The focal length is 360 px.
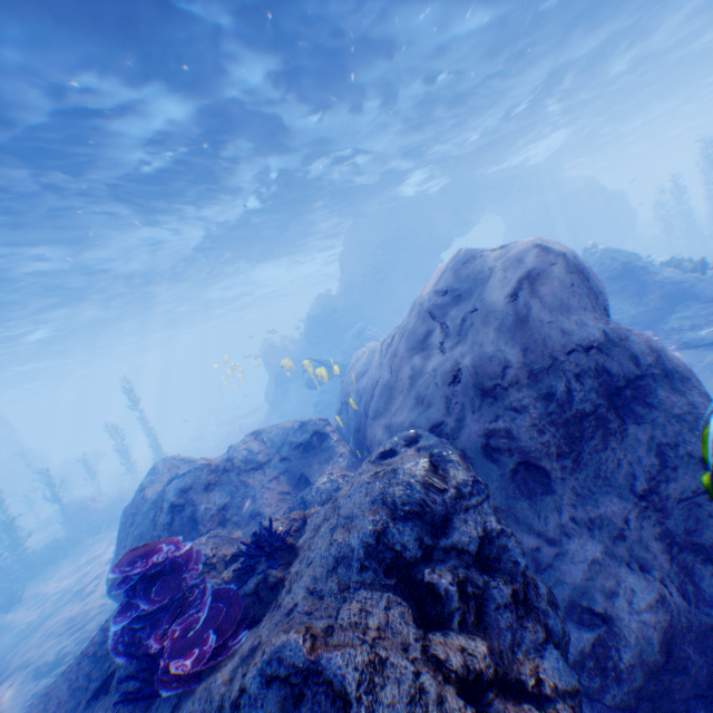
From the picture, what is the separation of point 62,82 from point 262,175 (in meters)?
8.15

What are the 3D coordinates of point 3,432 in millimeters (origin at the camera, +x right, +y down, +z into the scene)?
(-31774, 6877, 32125)

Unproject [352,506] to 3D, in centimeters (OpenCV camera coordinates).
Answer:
(-4, 136, 324)

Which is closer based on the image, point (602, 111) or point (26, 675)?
point (26, 675)

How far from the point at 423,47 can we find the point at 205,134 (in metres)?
7.66

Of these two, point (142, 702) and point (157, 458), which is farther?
point (157, 458)

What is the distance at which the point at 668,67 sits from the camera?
70.9 ft

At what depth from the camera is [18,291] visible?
58.0 feet

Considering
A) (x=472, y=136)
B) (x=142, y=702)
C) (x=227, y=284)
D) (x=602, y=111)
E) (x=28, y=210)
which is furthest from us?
(x=227, y=284)

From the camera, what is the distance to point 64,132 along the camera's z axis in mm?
9484

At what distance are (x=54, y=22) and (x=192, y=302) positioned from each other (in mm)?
29031

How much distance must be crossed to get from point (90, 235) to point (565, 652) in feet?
63.5

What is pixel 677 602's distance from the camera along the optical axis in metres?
3.32

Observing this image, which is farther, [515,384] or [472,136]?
[472,136]

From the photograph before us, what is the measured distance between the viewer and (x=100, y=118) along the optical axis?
31.2 ft

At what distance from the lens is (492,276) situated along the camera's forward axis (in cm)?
499

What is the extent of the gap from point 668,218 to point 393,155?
22.3 metres

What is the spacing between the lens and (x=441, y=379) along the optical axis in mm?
4902

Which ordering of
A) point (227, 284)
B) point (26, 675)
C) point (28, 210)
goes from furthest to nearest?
point (227, 284) > point (28, 210) > point (26, 675)

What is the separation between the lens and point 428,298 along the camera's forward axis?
633 centimetres

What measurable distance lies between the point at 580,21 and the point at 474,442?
18050mm

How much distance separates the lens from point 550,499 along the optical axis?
153 inches

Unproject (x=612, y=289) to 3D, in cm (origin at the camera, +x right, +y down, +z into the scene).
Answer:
(921, -243, 1284)
